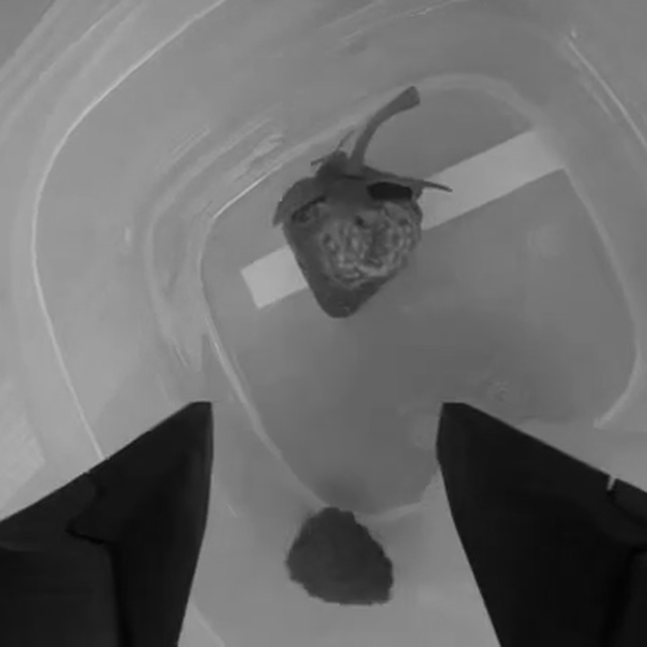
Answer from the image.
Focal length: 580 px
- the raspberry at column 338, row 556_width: 29 mm
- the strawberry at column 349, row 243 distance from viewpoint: 130 mm
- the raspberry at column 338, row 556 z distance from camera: 158 mm
